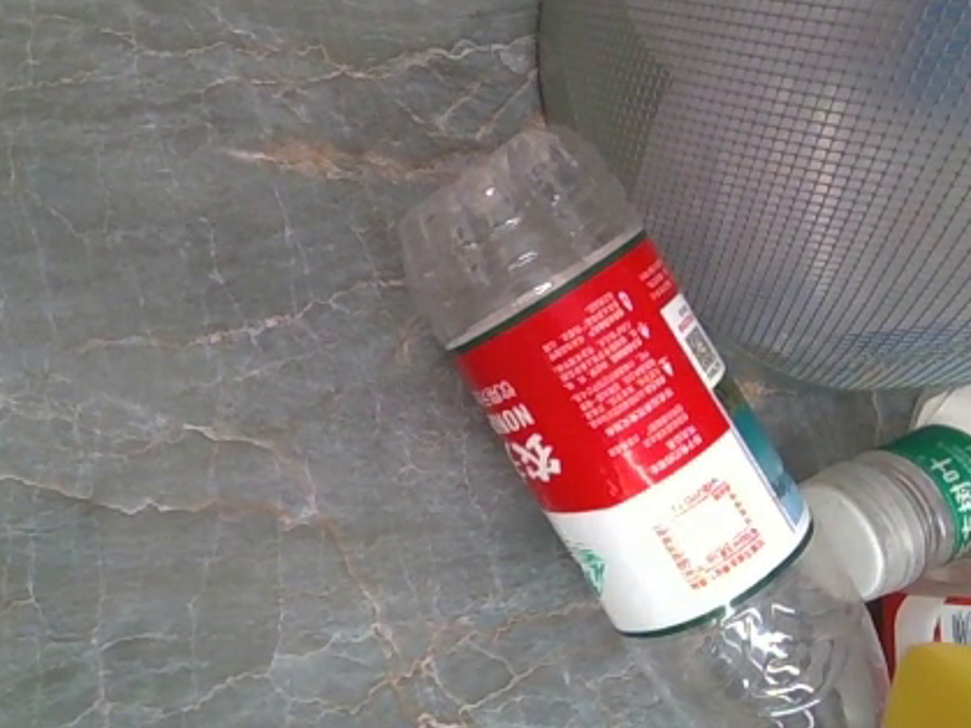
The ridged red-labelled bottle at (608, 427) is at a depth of 9 inches.
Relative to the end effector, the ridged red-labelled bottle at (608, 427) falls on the right.
